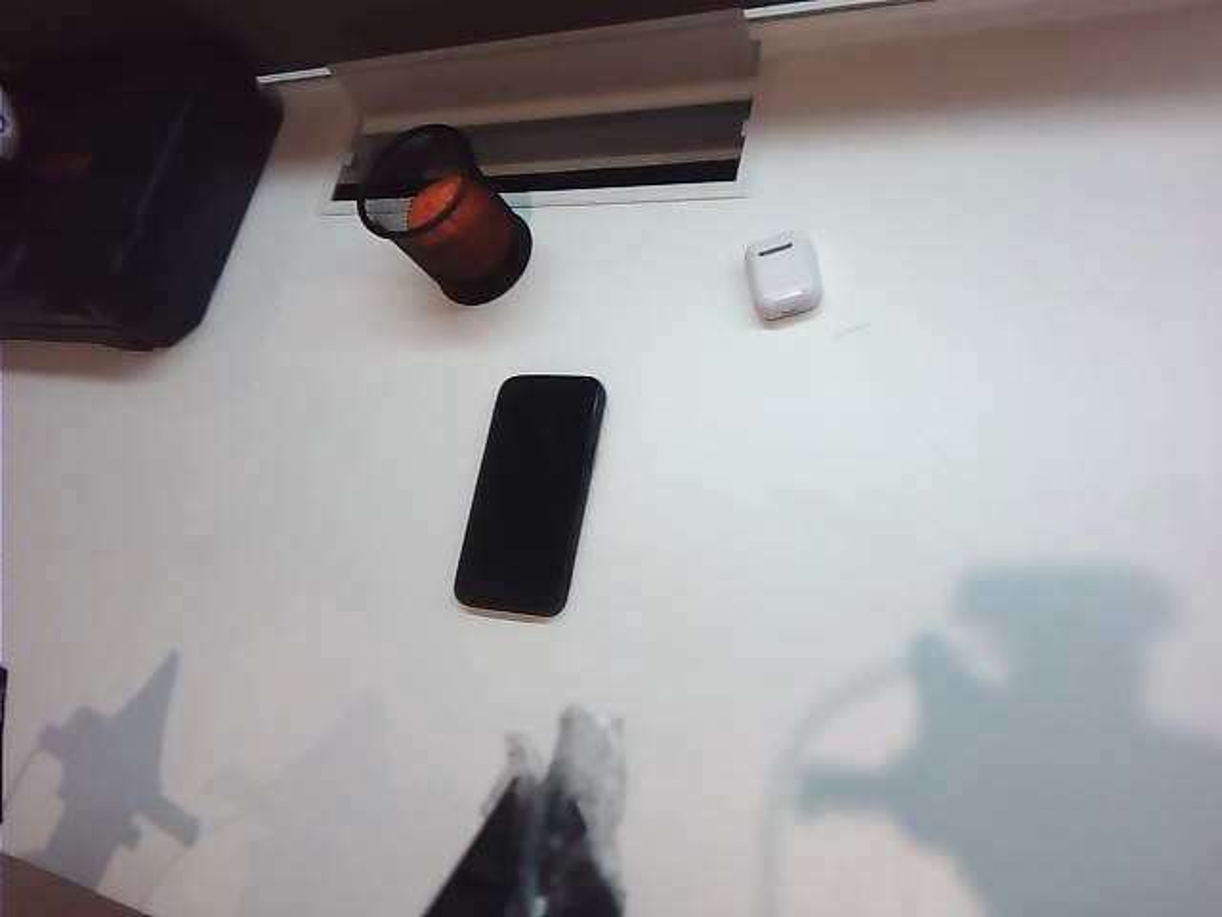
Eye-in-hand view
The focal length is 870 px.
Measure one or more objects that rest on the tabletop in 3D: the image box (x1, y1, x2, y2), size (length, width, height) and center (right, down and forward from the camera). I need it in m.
- black mesh cup: [357, 124, 533, 306]; [0.120, 0.088, 0.092]; [-0.125, -0.183, 0.648] m

